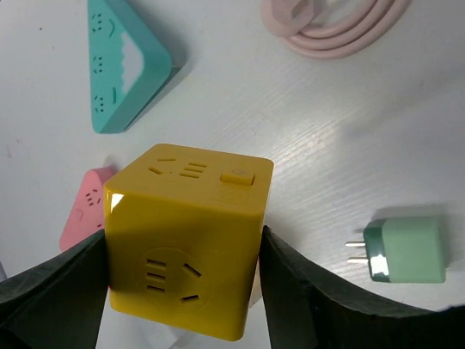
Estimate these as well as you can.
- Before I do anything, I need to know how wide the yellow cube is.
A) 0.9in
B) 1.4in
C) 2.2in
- C) 2.2in
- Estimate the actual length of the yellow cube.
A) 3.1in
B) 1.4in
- A) 3.1in
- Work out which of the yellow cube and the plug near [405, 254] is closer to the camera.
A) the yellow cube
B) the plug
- A) the yellow cube
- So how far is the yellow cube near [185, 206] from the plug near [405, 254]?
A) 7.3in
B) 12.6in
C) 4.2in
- A) 7.3in
